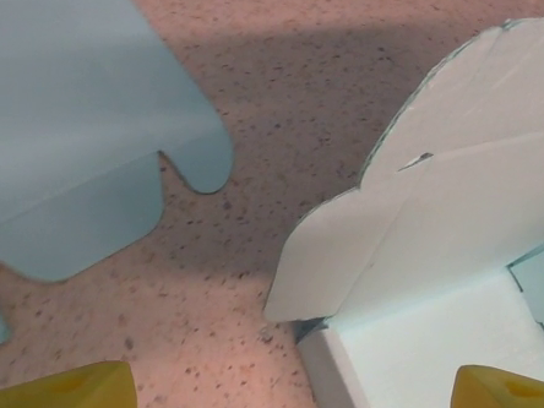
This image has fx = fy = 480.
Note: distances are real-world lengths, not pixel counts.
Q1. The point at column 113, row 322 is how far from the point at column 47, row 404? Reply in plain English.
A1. A string stretched from the point at column 47, row 404 to the point at column 113, row 322 would measure 6.0 in.

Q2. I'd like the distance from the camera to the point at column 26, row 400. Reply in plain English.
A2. The z-distance from the camera to the point at column 26, row 400 is 2.9 in.

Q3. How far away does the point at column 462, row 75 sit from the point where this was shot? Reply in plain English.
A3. In camera coordinates, the point at column 462, row 75 has a depth of 4.0 in.

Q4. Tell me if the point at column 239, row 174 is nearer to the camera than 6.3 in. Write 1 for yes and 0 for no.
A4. 0

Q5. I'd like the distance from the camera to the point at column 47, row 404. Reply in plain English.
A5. From the look of it, the point at column 47, row 404 is 2.9 in from the camera.

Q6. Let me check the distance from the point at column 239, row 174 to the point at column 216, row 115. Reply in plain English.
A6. The segment joining the point at column 239, row 174 and the point at column 216, row 115 has a length of 1.5 in.

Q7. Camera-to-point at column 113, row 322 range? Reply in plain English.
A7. The distance from the camera to the point at column 113, row 322 is 8.6 in.

